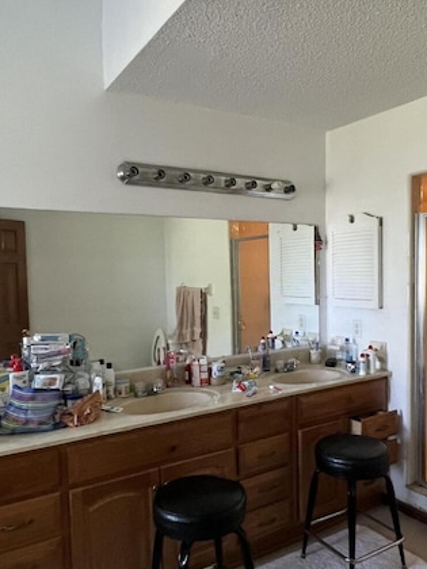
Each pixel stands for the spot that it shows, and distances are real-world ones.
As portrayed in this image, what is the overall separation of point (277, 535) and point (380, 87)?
2449mm

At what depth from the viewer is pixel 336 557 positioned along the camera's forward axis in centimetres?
226

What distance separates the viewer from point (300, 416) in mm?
2379

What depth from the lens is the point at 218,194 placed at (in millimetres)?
2710

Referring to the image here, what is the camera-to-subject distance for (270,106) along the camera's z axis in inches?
105

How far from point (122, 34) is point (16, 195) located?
881 millimetres

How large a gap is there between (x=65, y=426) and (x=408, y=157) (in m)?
2.32

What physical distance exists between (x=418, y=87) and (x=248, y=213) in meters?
1.15

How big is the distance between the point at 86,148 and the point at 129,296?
2.54ft

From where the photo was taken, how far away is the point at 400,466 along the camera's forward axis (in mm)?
2695

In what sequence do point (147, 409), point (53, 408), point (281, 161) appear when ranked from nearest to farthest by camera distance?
point (53, 408)
point (147, 409)
point (281, 161)

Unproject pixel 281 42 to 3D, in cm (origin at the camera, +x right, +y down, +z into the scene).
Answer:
(29, -102, 193)

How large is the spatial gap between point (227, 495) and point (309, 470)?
91 centimetres

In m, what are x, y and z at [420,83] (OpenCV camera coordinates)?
(1.09, -1.05, 2.34)

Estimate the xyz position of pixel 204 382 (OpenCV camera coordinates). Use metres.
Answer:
(-0.05, 0.57, 2.56)

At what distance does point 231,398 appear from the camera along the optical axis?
2246 millimetres

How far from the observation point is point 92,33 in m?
2.30

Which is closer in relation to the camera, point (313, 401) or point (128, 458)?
point (128, 458)

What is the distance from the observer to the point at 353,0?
1631 mm

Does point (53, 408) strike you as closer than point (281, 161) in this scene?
Yes

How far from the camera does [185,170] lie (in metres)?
2.56

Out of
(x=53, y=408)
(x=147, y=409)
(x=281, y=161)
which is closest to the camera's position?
(x=53, y=408)

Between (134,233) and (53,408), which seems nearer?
(53,408)
